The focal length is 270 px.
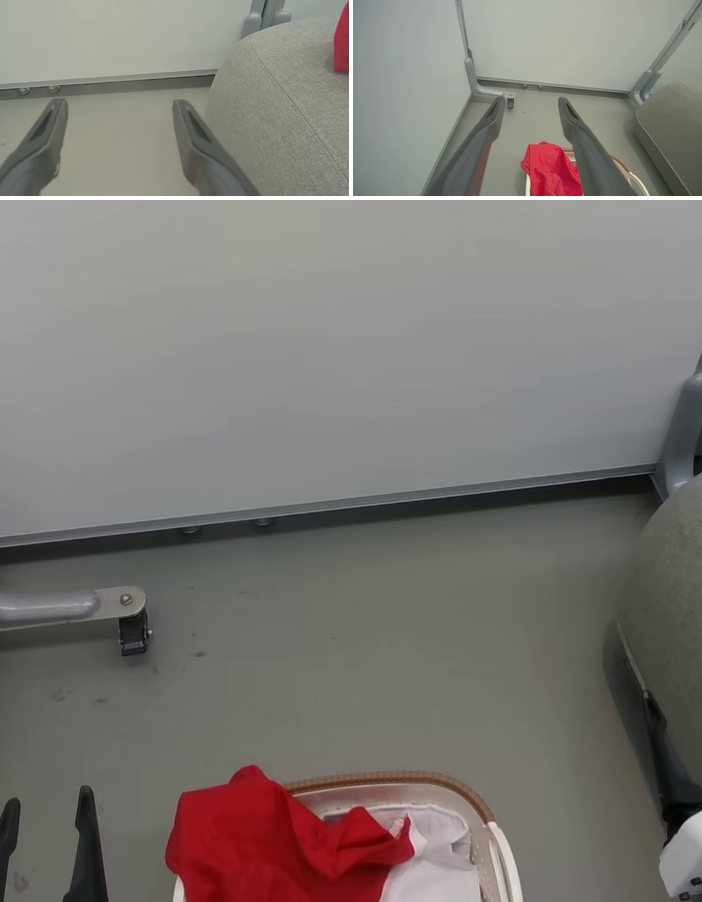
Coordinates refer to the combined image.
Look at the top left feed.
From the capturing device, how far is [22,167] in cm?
6.9

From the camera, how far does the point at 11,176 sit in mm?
65

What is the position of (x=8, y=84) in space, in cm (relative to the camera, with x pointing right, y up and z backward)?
(-49.3, 3.7, -70.9)

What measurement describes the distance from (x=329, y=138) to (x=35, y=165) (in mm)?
267

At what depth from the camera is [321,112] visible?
293mm

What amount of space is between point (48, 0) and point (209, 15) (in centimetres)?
39.3

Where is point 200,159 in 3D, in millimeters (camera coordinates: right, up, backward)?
(8, -18, -85)

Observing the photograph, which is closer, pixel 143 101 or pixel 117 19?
pixel 117 19

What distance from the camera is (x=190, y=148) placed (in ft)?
0.290

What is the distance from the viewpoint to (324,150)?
0.888 feet

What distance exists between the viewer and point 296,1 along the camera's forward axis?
693mm

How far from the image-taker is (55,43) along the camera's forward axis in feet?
2.135

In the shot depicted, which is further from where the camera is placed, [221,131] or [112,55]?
[112,55]

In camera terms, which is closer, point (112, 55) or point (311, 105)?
point (311, 105)

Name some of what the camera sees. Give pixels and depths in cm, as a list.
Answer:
- seat (305, 134): 28.8 cm

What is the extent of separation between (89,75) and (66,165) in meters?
0.264

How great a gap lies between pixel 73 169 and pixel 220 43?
19.41 inches

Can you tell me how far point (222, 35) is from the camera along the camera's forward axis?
719 millimetres
